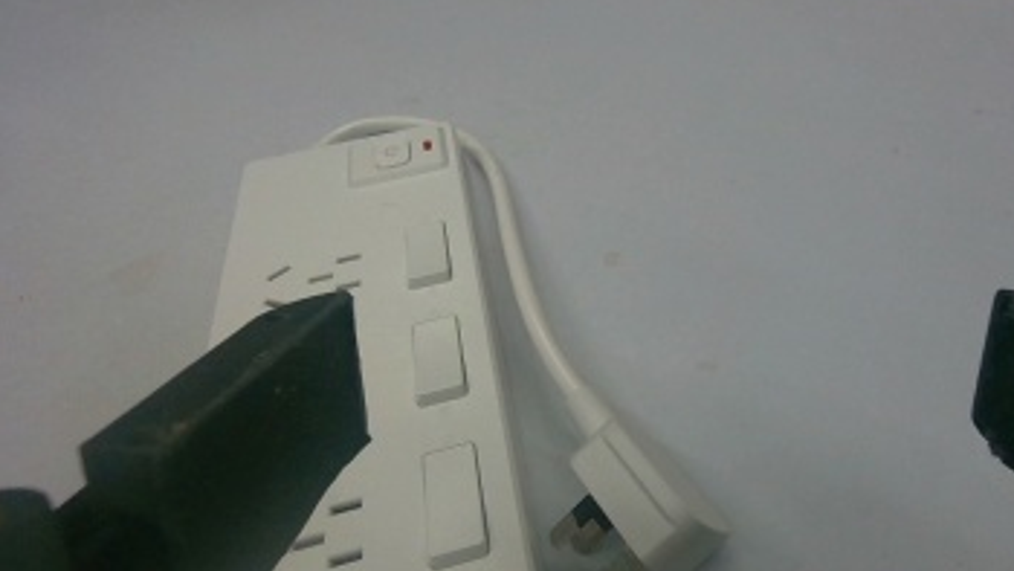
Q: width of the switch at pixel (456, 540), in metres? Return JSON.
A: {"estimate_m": 0.013}
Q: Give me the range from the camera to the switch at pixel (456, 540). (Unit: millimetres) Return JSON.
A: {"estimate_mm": 145}
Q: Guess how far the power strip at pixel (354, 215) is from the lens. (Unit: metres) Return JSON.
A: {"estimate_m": 0.228}
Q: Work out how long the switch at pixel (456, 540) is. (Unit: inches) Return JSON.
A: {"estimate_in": 1.1}
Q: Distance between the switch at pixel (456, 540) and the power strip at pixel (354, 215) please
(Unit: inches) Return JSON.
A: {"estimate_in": 5.1}
